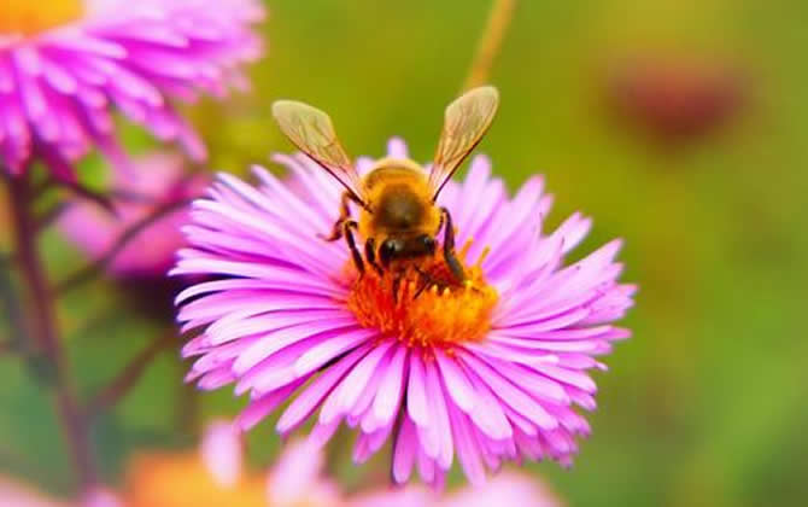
Question: Width across the pink aster flower at (402, 343), please.
(1) 16 mm
(2) 34 mm
(3) 8 mm
(4) 71 mm
Answer: (2) 34 mm

Question: What's the camera depth reading for the pink aster flower at (402, 343)?
(1) 392 mm
(2) 119 mm
(3) 177 mm
(4) 263 mm
Answer: (3) 177 mm

